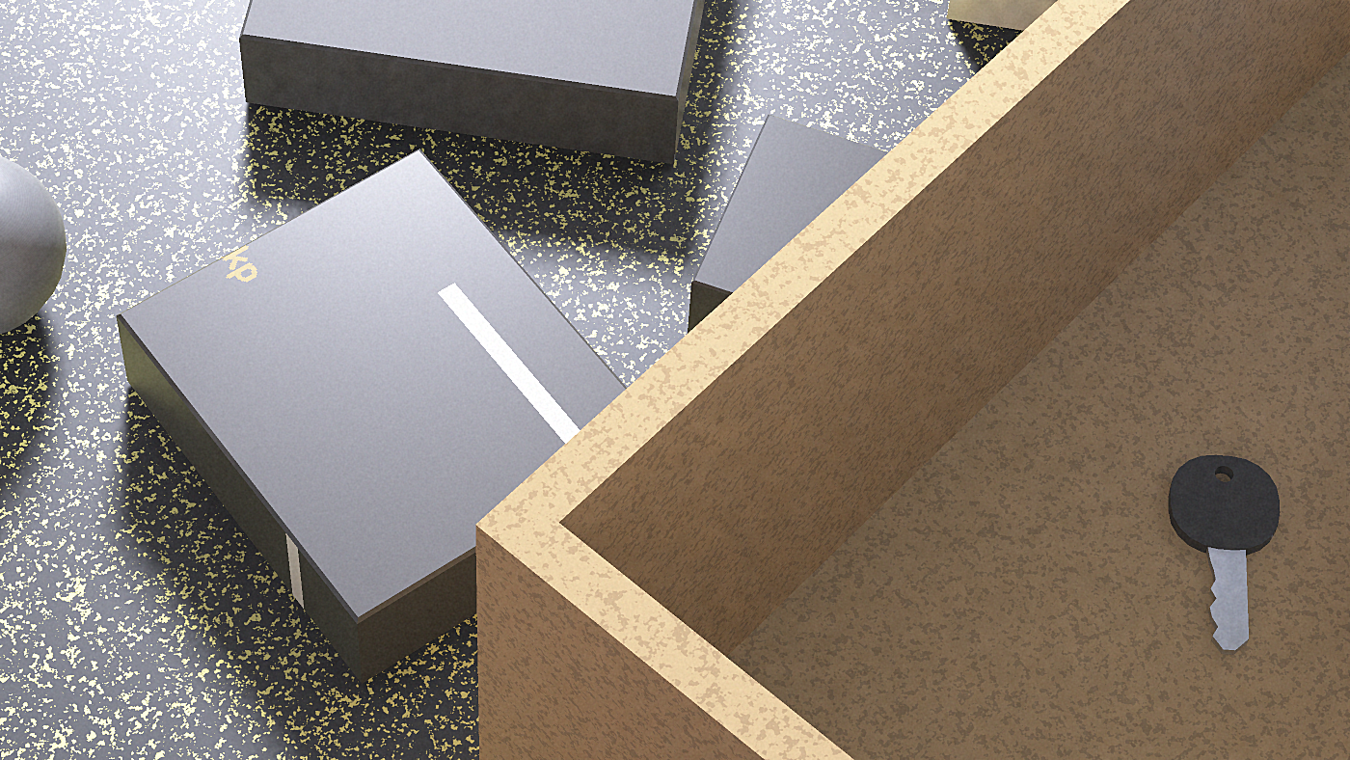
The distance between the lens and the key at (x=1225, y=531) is 696 mm.
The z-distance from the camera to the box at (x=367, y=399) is 681 mm.
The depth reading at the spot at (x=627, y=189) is 746 mm.
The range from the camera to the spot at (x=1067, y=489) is 703 mm.
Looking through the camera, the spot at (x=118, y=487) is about 697 mm away.
